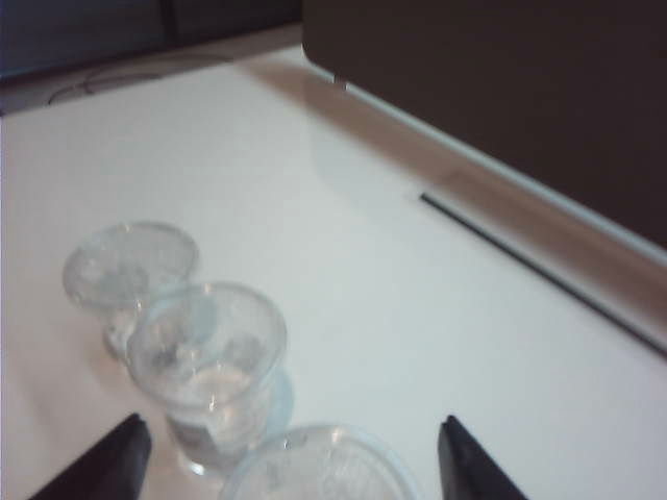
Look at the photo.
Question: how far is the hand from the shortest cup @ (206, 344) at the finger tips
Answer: ~0.202 m

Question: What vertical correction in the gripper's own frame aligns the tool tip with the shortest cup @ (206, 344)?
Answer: down by 0.115 m

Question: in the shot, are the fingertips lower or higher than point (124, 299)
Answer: lower

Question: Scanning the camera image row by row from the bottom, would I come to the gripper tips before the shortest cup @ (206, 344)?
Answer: yes

